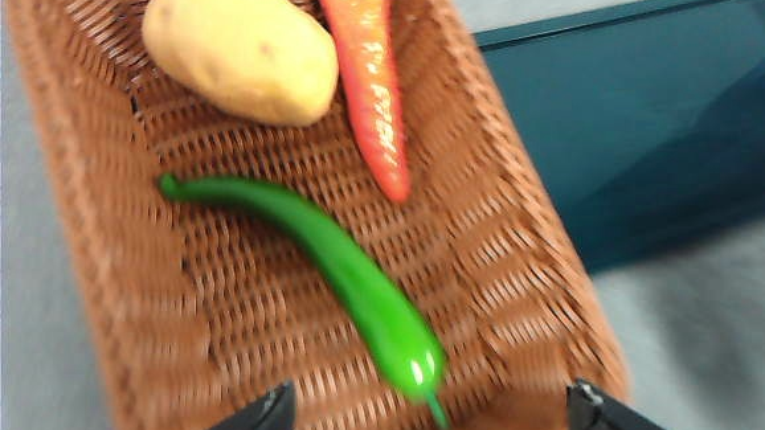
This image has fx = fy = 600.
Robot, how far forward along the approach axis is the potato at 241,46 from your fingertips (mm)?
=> The fingertips would come level with the potato at 241,46 after a forward move of 177 mm.
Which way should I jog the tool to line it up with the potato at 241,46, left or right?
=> With the gripper as reference, the potato at 241,46 sits to the left.
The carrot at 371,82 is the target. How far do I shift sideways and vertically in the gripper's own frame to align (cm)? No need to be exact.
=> To center the carrot at 371,82 on the tool axis, the gripper moves 3 cm left and 6 cm up.
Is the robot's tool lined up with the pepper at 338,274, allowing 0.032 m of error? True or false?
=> false
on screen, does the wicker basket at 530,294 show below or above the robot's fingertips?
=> The wicker basket at 530,294 appears above the robot's fingertips in the photo.
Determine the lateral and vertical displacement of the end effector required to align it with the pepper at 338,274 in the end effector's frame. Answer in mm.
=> To center the pepper at 338,274 on the tool axis, the gripper moves 44 mm left and 24 mm down.
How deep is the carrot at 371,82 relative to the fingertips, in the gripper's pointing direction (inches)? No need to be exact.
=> To be level with the carrot at 371,82, the gripper must still advance 8 in.
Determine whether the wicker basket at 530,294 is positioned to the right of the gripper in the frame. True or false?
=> true
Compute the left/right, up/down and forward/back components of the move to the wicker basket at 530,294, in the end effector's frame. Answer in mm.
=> The fingertips will meet the wicker basket at 530,294 after a gripper-frame move of 46 mm right, 34 mm down and 149 mm forward.
